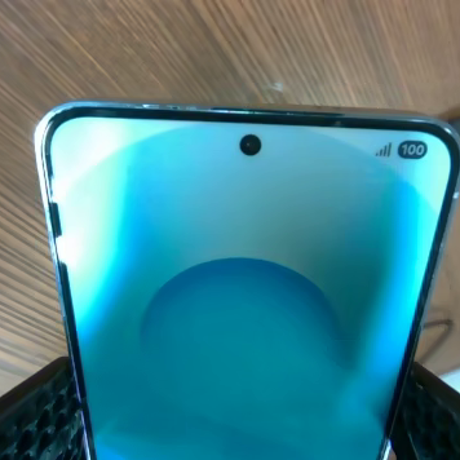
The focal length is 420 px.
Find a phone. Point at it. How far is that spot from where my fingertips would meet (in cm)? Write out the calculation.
Where the fingertips would meet: at (238, 381), depth ~ 9.5 cm
Phone: at (248, 220), depth ~ 7.2 cm
Forward = object depth - fingertip depth = 7.2 - 9.5 = -2.3 cm
Right of the fingertips ~ 0.2 cm
Down from the fingertips ~ -3.6 cm
Straight-line distance = sqrt(forward**2 + right**2 + down**2) = sqrt((-2.3)**2 + 0.2**2 + (-3.6)**2) = 4.3 cm
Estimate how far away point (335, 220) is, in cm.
7.2
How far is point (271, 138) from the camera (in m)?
0.068
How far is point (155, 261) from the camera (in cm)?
7.6
